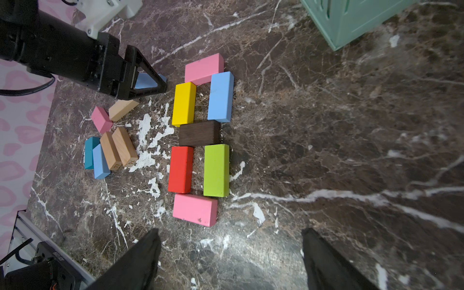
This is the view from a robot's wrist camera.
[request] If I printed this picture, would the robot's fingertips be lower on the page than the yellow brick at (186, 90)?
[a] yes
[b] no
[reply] [a] yes
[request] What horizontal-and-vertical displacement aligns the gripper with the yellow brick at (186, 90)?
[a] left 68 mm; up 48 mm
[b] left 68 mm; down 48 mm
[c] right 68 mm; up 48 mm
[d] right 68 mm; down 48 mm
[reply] [a] left 68 mm; up 48 mm
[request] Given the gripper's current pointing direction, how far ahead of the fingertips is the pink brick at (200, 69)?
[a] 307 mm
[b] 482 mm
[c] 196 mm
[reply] [c] 196 mm
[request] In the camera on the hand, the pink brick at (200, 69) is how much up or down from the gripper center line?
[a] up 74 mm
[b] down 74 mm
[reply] [a] up 74 mm
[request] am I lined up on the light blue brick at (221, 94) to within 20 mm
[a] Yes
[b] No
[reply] [b] No
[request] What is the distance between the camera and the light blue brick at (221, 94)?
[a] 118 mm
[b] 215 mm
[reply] [b] 215 mm
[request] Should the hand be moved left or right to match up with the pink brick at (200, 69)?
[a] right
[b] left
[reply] [b] left
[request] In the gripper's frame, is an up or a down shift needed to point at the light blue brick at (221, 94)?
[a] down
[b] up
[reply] [b] up
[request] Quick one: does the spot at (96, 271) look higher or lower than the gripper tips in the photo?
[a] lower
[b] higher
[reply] [a] lower
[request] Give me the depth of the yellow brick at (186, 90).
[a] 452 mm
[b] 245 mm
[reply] [b] 245 mm
